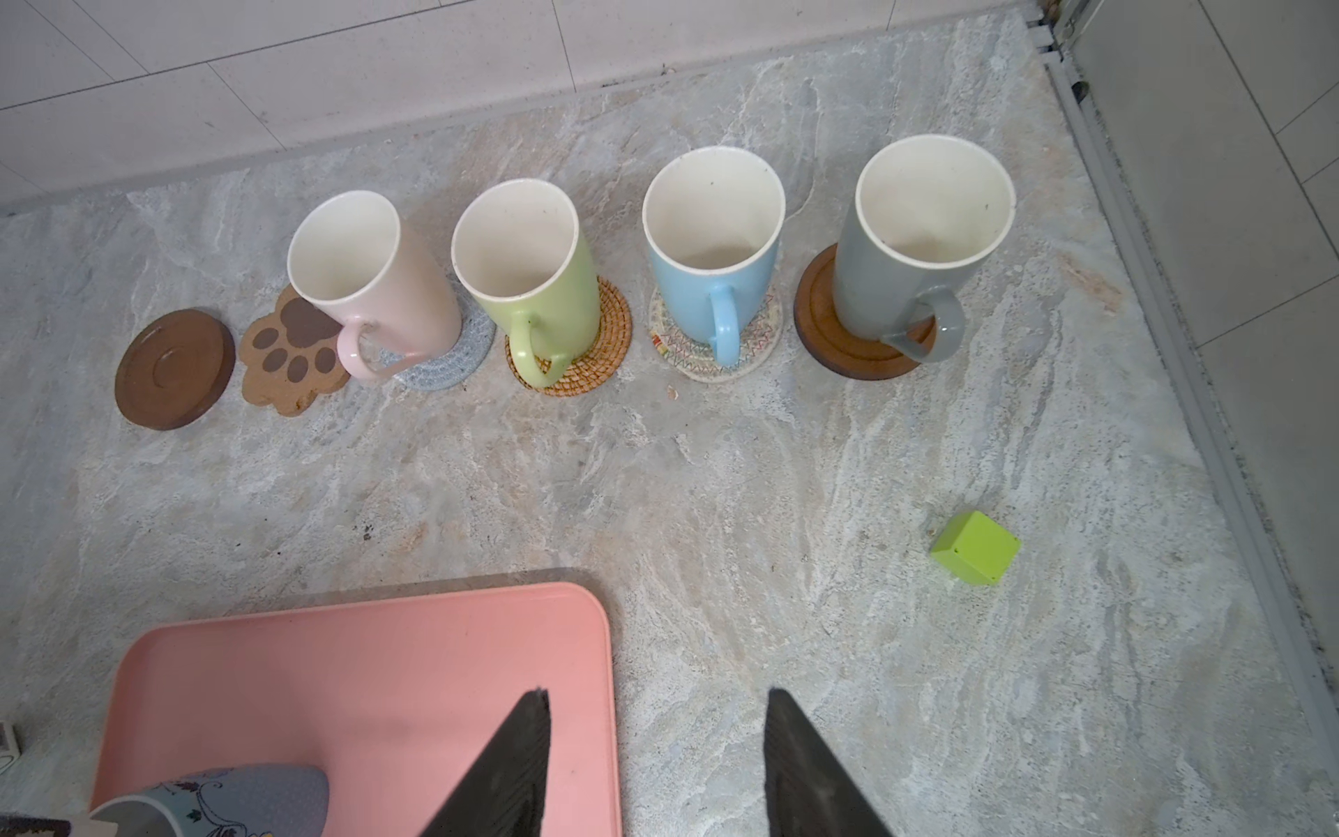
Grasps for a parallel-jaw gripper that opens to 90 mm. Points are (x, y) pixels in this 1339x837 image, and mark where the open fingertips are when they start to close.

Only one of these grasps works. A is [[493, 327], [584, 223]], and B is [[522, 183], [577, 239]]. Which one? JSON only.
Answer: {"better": "A", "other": "finger_hits_object"}

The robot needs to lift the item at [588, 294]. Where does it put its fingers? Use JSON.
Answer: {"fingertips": [[478, 312], [593, 236]]}

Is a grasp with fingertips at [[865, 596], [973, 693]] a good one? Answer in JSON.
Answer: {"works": false, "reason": "misses"}

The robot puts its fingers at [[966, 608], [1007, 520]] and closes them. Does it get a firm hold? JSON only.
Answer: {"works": true}

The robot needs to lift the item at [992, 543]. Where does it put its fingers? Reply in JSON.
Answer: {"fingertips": [[927, 520], [1004, 578]]}

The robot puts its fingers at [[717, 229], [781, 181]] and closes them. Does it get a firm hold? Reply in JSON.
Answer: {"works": true}

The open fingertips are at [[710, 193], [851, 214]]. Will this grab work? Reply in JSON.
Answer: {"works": false, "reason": "finger_hits_object"}

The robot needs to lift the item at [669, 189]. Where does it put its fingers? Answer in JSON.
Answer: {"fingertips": [[643, 242], [783, 262]]}

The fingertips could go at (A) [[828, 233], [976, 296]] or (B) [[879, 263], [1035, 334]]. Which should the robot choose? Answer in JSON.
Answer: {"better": "A", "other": "slips"}

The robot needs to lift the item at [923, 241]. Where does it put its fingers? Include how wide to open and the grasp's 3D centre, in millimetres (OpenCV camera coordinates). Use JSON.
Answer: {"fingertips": [[832, 227], [981, 287]], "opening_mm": 90, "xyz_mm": [152, -104, 280]}

